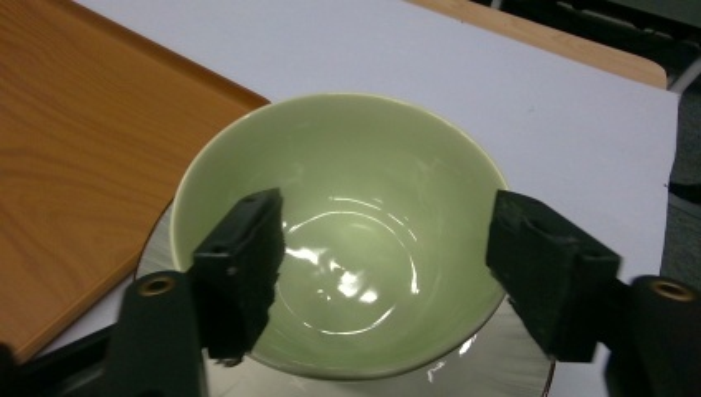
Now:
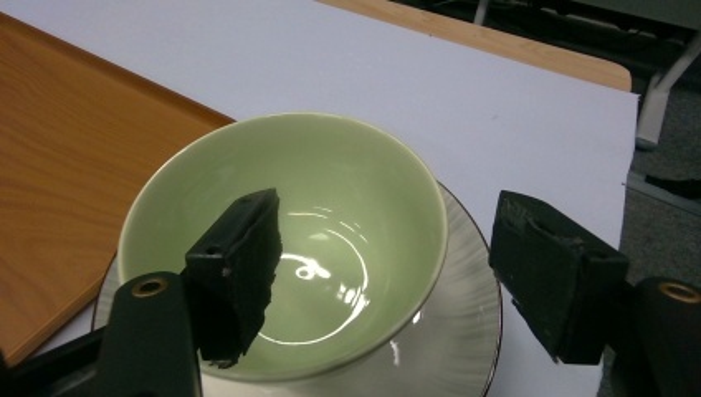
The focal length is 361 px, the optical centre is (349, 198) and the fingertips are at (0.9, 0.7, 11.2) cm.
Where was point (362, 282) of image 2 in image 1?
[410, 277]
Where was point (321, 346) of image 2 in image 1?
[360, 340]
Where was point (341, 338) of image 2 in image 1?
[381, 333]
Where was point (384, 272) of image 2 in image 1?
[434, 267]
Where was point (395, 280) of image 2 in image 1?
[447, 277]
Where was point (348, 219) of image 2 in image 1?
[397, 211]
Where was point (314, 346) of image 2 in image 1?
[351, 338]
